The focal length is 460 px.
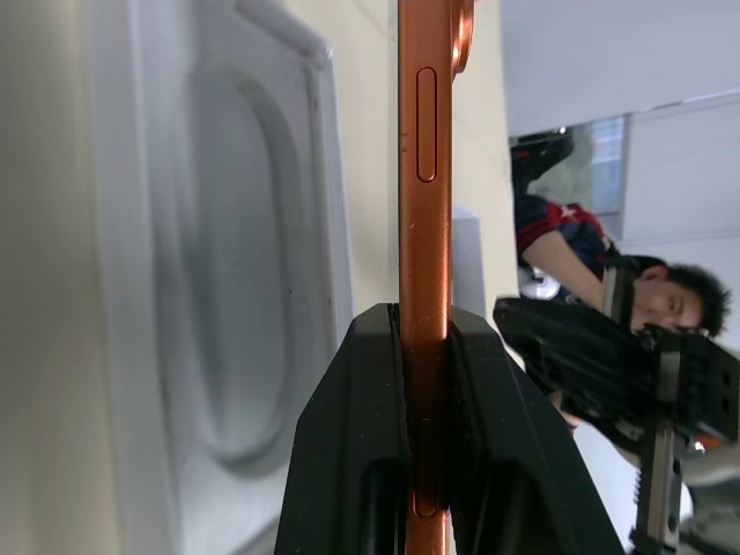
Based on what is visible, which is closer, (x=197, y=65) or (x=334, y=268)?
(x=197, y=65)

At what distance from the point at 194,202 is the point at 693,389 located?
19.5 centimetres

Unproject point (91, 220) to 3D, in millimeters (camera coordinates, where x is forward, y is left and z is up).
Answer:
(127, 79, 17)

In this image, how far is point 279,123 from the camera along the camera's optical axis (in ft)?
0.688

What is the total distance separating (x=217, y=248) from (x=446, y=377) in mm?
117

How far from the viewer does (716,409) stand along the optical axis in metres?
0.166

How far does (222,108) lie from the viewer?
17.7 centimetres

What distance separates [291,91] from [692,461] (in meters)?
0.239

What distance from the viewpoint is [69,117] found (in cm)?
12.7

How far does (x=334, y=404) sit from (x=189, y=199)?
4.55 inches

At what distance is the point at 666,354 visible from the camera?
178 mm

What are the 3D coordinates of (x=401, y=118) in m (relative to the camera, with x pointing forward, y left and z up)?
(0.077, -0.005, 0.027)

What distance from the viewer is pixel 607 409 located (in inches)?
7.08

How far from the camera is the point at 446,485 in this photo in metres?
0.076

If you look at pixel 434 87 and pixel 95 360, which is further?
pixel 95 360

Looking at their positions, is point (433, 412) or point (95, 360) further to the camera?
point (95, 360)

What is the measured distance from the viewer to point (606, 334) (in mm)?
172

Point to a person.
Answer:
(648,301)
